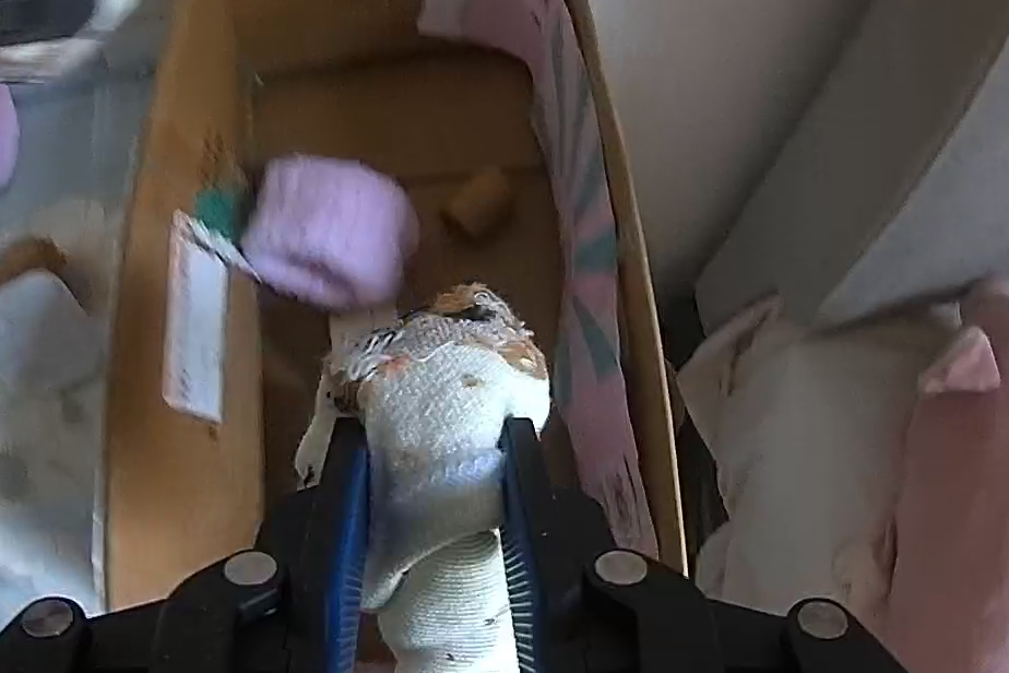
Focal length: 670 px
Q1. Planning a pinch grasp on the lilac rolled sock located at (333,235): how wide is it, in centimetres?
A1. 7.2cm

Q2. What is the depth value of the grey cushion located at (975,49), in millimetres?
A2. 233mm

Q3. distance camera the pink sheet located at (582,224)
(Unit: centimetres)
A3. 24.0cm

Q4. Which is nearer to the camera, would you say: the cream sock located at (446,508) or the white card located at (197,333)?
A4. the cream sock

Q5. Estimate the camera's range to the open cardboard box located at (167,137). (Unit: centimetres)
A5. 24.2cm

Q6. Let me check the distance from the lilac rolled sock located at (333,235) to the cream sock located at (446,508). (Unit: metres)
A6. 0.169m

